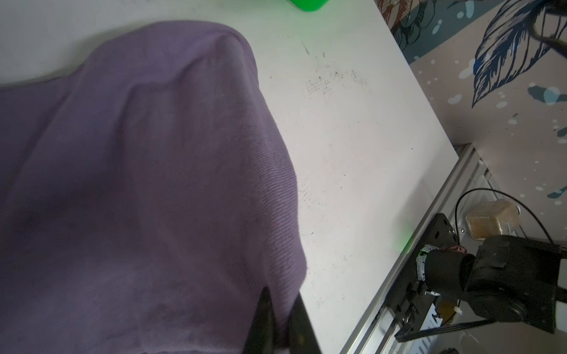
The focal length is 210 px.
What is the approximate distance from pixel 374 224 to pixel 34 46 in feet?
1.439

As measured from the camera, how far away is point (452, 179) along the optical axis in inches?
17.73

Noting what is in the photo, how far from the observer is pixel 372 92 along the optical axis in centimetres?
38.3

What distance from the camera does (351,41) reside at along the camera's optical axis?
0.377 m

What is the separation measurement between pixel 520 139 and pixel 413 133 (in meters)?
0.231

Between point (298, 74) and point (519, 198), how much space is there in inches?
22.87

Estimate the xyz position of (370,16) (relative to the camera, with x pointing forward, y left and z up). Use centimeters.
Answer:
(41.0, -16.6, 28.8)

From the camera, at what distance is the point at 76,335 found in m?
0.157

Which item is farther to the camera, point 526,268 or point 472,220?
point 472,220

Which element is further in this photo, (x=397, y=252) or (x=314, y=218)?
(x=397, y=252)

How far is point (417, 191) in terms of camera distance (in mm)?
399

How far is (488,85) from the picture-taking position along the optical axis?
42.4 centimetres

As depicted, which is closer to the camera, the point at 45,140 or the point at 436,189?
the point at 45,140

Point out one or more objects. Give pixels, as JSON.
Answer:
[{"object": "trousers", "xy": [140, 185]}]

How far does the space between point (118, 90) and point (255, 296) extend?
0.204m

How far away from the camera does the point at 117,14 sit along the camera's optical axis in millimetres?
222

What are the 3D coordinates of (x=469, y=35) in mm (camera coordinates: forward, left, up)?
(402, -344, 246)

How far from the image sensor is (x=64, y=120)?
16.8 cm
